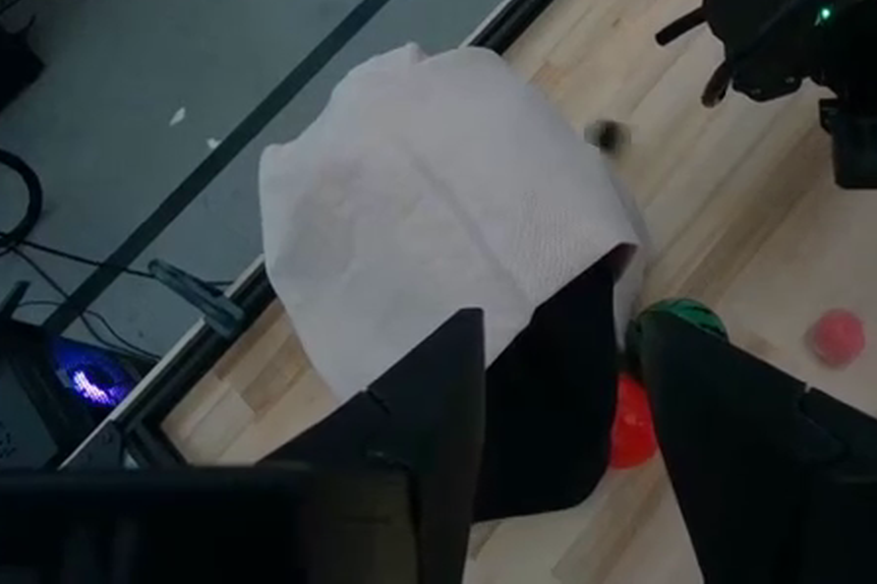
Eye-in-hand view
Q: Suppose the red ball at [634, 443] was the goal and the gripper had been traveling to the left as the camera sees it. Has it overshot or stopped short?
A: Overshot.
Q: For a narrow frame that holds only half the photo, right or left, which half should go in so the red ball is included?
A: Right.
